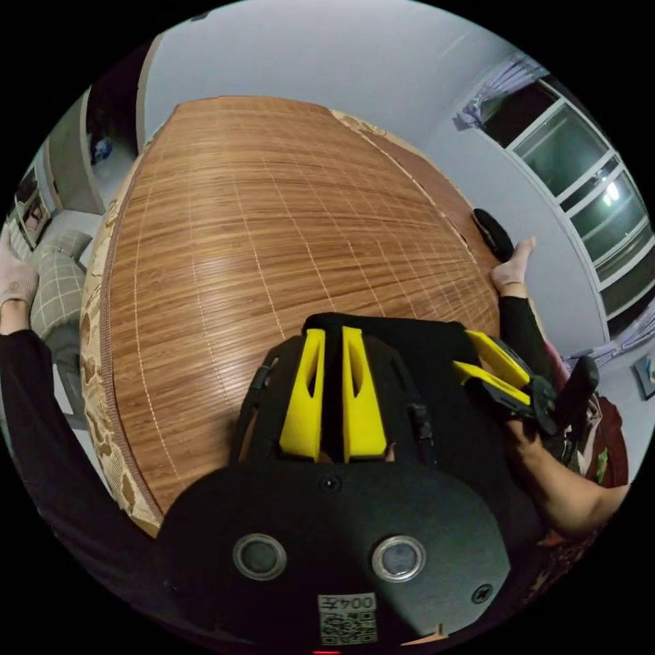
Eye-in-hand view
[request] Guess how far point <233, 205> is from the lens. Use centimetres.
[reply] Roughly 24.0 centimetres.
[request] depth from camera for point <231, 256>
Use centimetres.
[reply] Roughly 21.5 centimetres.
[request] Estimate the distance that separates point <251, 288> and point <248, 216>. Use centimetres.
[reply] Roughly 13.2 centimetres.
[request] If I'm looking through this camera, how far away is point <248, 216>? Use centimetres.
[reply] Roughly 24.6 centimetres.
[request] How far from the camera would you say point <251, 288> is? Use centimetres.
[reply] Roughly 21.5 centimetres.
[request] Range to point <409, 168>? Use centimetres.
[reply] Roughly 66.1 centimetres.
